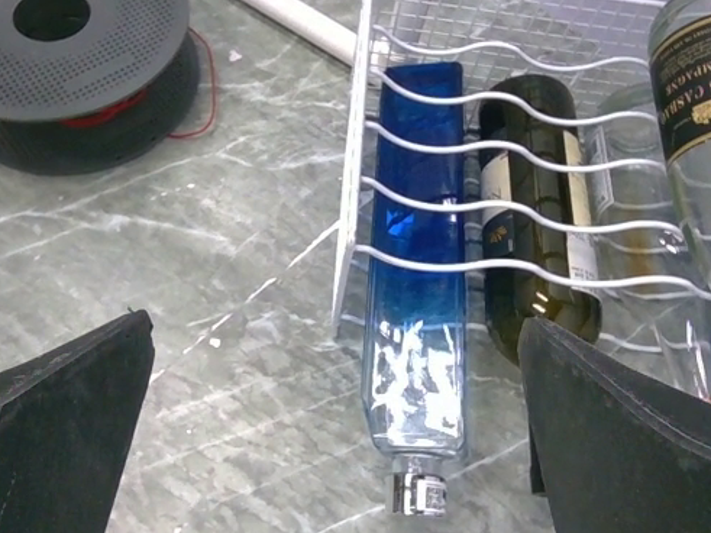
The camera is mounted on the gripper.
If this photo were printed on thin paper and viewed from the front, which side would the pale label near <579, 255> be on, right or left?
Answer: right
Shifting the gripper to the camera's left: is that moving closer to the pale label near <579, 255>?
Answer: no
